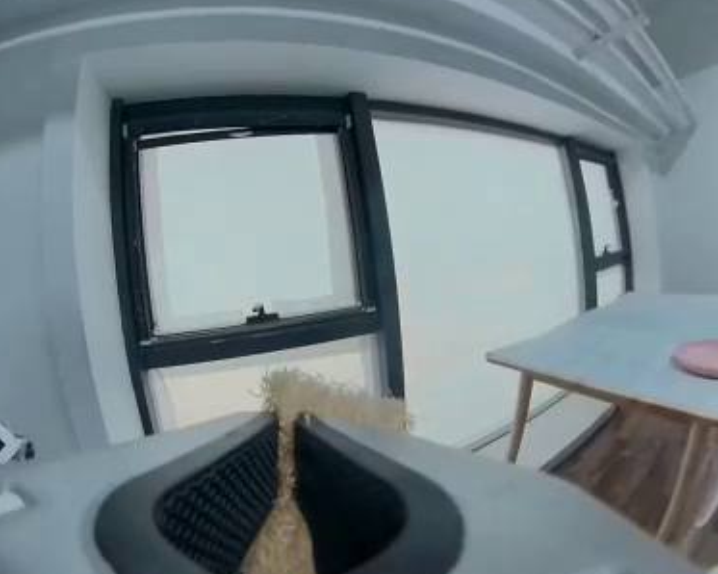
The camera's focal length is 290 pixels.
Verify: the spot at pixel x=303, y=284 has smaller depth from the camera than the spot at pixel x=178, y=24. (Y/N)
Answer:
N
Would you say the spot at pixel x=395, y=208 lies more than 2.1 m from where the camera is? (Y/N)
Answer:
N
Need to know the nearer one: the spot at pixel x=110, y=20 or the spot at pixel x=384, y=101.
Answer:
The spot at pixel x=110, y=20
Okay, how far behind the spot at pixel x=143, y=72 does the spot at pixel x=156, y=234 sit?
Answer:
Approximately 0.260 m
